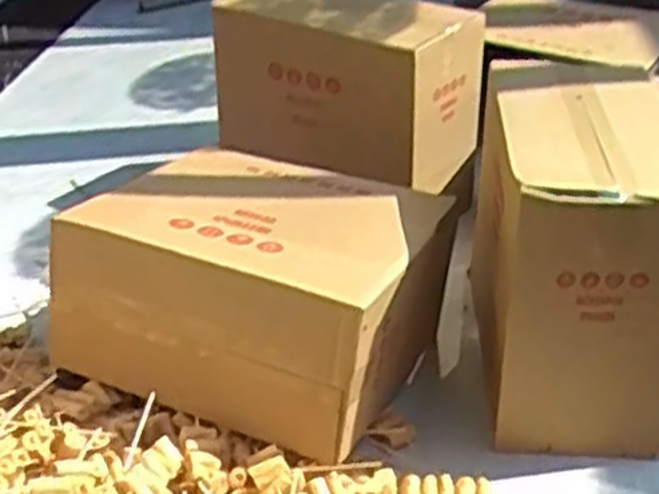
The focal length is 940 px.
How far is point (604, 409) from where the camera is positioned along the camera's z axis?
1.02 metres

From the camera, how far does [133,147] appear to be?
2.04 metres

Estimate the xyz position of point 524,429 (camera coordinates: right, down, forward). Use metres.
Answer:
(0.217, 0.203, 1.052)

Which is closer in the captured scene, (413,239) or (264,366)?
(413,239)

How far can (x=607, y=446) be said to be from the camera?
1051 mm

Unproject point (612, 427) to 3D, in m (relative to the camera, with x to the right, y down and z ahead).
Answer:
(0.310, 0.198, 1.038)

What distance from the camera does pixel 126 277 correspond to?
1060mm

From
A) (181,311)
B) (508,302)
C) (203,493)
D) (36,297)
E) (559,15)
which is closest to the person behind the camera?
(203,493)

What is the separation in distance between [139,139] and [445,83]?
2.745 feet

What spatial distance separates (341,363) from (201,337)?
0.901ft

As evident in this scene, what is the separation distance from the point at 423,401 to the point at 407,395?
3.7 centimetres

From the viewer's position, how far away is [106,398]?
3.574 ft

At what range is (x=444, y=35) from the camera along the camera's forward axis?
4.672 feet

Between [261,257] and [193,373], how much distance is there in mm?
211

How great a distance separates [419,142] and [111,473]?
0.71m

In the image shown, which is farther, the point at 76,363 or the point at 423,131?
the point at 423,131

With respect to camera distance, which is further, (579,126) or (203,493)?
(579,126)

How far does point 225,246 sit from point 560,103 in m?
0.41

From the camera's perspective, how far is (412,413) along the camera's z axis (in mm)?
1148

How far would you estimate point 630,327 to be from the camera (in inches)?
38.55

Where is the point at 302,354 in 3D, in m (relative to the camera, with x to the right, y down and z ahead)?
(-0.035, 0.139, 1.217)

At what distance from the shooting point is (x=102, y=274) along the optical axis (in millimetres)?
1061

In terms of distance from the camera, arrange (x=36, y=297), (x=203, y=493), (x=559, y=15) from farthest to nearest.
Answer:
(x=559, y=15)
(x=36, y=297)
(x=203, y=493)
